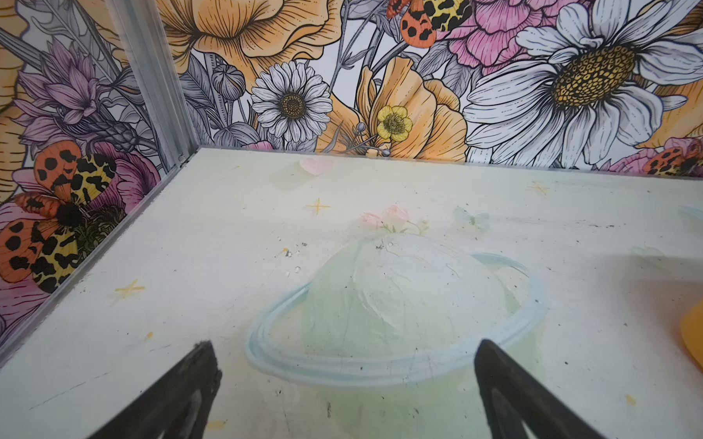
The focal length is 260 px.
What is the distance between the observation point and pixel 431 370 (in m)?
0.203

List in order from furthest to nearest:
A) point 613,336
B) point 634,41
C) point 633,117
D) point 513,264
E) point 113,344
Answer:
point 633,117
point 634,41
point 513,264
point 613,336
point 113,344

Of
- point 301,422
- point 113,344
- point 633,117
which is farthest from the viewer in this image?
point 633,117

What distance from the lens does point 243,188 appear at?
35.3 cm

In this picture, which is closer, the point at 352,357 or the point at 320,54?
the point at 352,357

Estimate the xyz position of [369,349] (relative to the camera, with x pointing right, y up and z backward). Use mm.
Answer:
(14, -96, -212)

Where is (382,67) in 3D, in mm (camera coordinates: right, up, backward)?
(46, 211, -381)

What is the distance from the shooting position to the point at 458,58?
370mm

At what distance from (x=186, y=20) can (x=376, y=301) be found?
1.405ft

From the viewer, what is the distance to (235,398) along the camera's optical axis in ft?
0.599

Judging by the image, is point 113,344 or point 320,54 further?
point 320,54

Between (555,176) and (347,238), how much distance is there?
360mm

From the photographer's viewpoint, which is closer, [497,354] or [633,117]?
[497,354]

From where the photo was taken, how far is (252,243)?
28.7cm

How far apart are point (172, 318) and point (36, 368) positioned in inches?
3.30

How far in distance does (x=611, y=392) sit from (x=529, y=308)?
69 millimetres

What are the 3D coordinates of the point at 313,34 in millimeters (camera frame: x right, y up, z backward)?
(-54, 243, -359)

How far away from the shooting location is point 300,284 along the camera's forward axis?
253 mm

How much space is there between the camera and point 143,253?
0.876 feet

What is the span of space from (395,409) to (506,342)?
0.110m

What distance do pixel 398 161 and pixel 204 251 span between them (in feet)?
0.977

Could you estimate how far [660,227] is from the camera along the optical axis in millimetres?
348

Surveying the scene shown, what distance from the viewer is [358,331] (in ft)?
0.728
